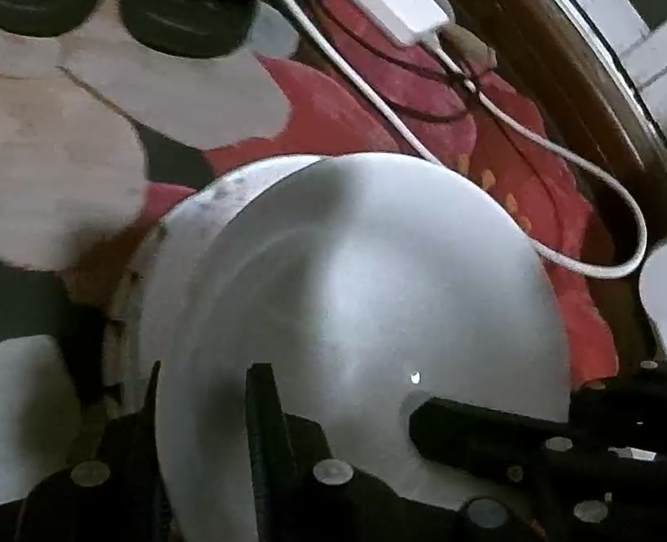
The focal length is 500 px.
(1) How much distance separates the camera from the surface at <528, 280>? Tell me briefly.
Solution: Around 12.9 cm.
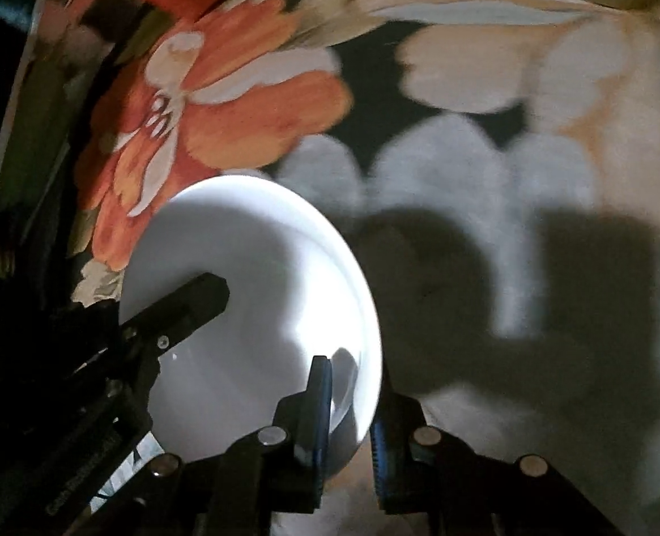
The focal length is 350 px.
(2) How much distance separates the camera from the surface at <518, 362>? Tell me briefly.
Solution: Around 16.0 cm.
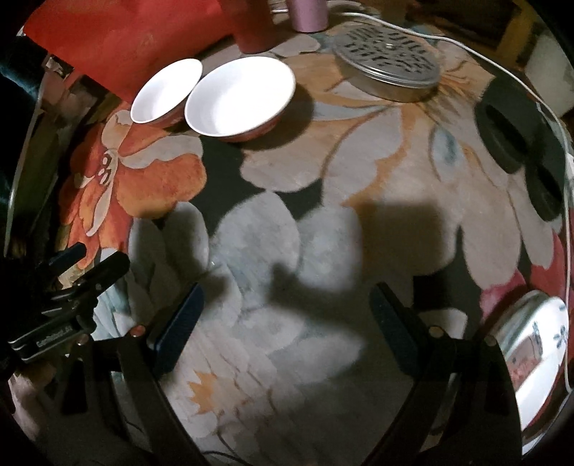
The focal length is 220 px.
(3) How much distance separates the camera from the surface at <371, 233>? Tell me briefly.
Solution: Around 17.8 cm.
